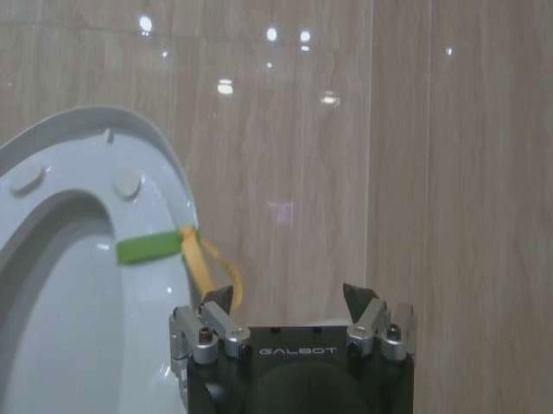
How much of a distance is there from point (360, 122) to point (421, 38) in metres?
0.227

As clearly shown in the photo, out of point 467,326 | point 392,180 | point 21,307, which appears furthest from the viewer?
point 392,180

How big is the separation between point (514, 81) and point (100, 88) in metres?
0.767

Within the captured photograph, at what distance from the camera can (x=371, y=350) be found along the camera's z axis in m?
0.136

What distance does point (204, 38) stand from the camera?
2.165 feet

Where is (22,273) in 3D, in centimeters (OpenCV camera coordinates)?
(-33.7, 6.2, 35.9)

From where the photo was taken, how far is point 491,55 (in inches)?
12.14

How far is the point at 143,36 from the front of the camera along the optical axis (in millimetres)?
653

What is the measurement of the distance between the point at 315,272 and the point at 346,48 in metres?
0.415

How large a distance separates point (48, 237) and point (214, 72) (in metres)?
0.430

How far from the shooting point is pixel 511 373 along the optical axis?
265mm

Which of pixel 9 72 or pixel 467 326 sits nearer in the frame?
pixel 467 326

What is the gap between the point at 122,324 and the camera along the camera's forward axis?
0.366m

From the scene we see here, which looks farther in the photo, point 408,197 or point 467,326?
point 408,197

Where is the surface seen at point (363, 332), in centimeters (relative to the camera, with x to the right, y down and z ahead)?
(4.1, 4.5, 13.9)

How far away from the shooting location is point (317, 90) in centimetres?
67.3

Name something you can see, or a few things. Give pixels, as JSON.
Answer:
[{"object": "band", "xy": [151, 248]}]

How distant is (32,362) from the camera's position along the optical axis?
1.177 feet
